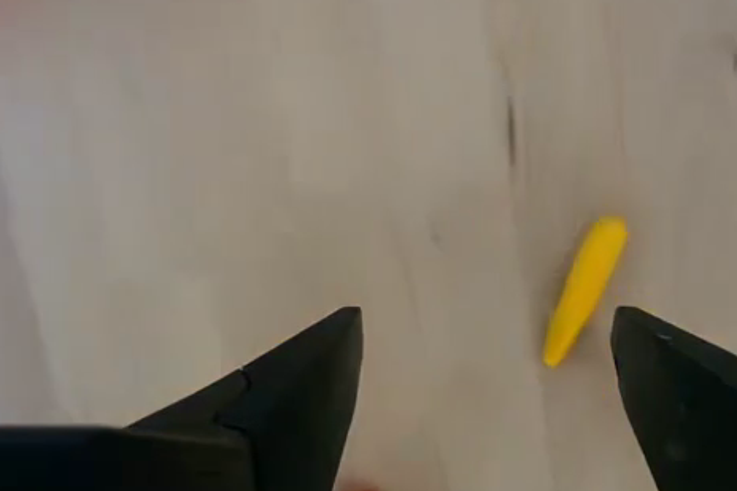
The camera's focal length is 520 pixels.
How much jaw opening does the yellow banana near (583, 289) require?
1.7cm
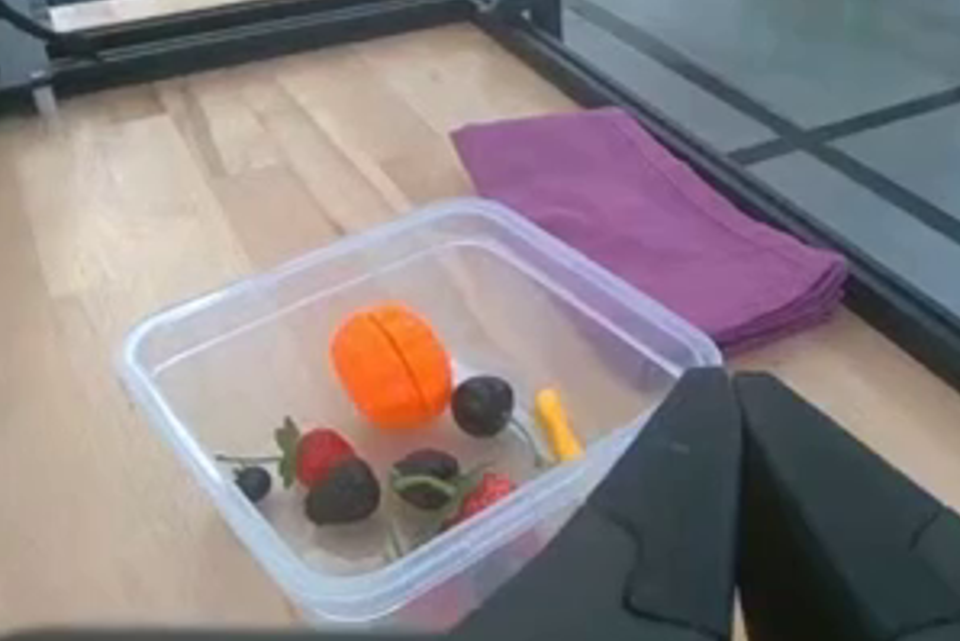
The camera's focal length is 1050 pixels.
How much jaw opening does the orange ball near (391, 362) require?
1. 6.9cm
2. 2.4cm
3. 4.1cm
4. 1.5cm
3.
